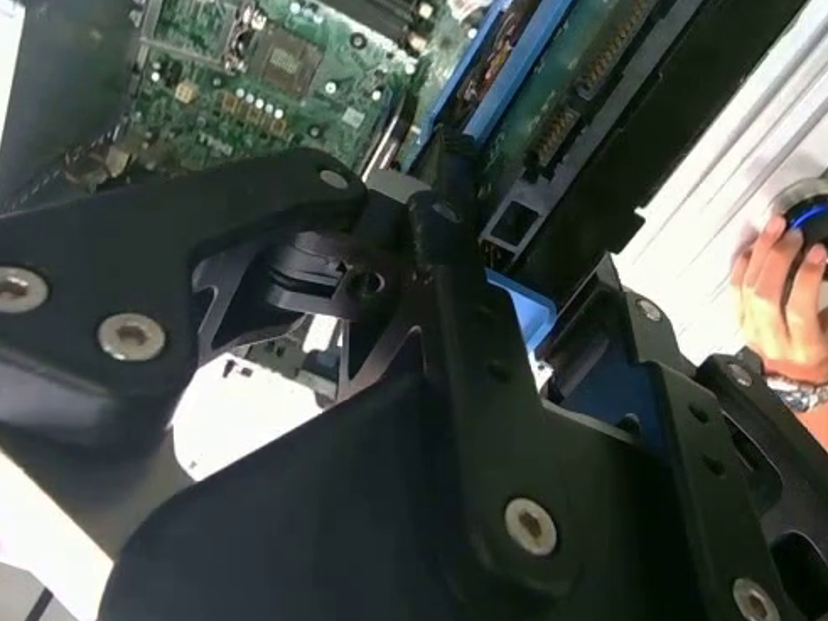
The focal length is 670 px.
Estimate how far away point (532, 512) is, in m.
0.065
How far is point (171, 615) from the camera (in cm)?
5.1
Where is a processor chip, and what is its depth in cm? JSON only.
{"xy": [285, 59], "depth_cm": 45.5}
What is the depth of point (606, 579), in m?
0.068
